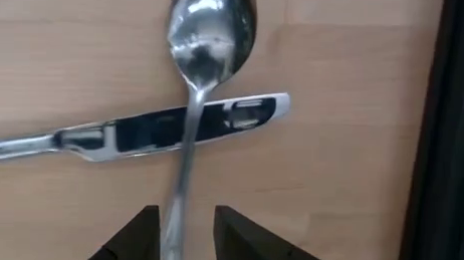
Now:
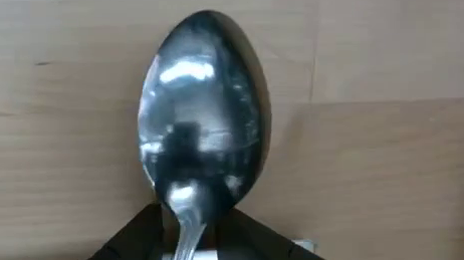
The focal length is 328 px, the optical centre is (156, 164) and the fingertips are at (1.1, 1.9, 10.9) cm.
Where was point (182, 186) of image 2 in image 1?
[199, 78]
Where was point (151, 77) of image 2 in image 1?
[181, 7]
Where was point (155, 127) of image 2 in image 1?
[181, 39]
